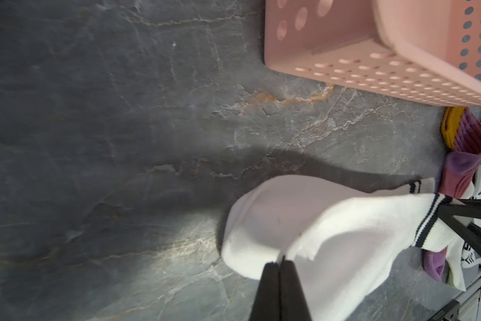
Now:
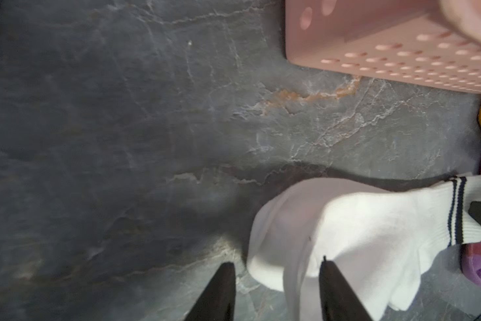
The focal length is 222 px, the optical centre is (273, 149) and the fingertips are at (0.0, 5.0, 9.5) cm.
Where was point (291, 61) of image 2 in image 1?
[269, 66]
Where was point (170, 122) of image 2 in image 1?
[152, 116]
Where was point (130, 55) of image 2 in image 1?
[116, 52]
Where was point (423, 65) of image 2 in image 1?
[383, 78]
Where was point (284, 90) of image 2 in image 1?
[261, 92]
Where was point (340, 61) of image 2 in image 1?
[312, 70]
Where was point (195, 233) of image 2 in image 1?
[172, 222]
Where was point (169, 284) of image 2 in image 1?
[145, 269]
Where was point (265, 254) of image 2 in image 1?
[239, 244]
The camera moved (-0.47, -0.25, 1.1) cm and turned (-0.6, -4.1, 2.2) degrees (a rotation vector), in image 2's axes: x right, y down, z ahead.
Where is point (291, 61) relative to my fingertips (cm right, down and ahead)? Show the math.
In image 1: (269, 66)
Lens distortion: small
Corrected for the turn = (269, 66) rotated by (0.6, 4.1, -2.2) degrees = (282, 63)
Disparity in x = 282 - 291 = -9 px, too small to triangulate
Estimated depth ≈ 12.1 cm
Right of the camera ≈ 1.0 cm
Down from the camera ≈ -4.5 cm
Offset = (right, down, depth) - fingertips = (1.0, -4.5, 12.1) - (0.0, 5.0, 9.5) = (1.0, -9.5, 2.6) cm
Between the fingers? no
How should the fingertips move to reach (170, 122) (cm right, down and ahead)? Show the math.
In image 1: (152, 116)
Lens distortion: small
Corrected for the turn = (152, 116) rotated by (0.6, 4.1, -2.2) degrees = (171, 119)
Disparity in y = 119 - 122 = -3 px, too small to triangulate
Estimated depth ≈ 9.9 cm
Right of the camera = (x - centre x) * depth / focal length = (170 - 273) * 9.9 / 222 = -4.6 cm
Down from the camera = (y - centre y) * depth / focal length = (122 - 149) * 9.9 / 222 = -1.2 cm
Offset = (right, down, depth) - fingertips = (-4.6, -1.2, 9.9) - (0.0, 5.0, 9.5) = (-4.6, -6.2, 0.4) cm
Between the fingers? no
